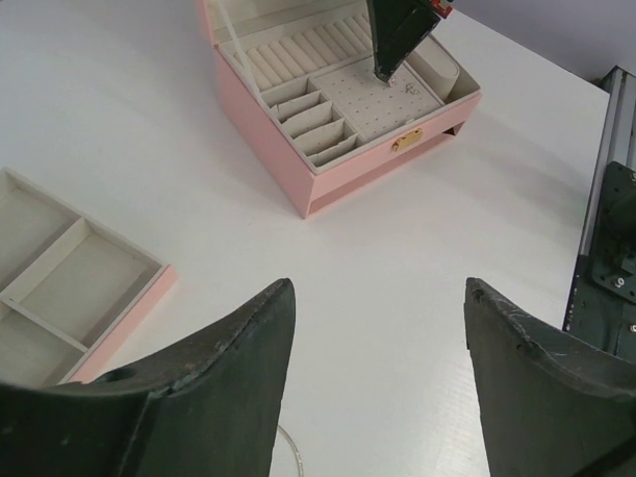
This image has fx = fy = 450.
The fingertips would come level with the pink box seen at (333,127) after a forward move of 0.268 m.
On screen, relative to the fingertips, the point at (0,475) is lower.
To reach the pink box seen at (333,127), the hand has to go left.
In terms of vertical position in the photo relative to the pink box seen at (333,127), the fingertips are further down.
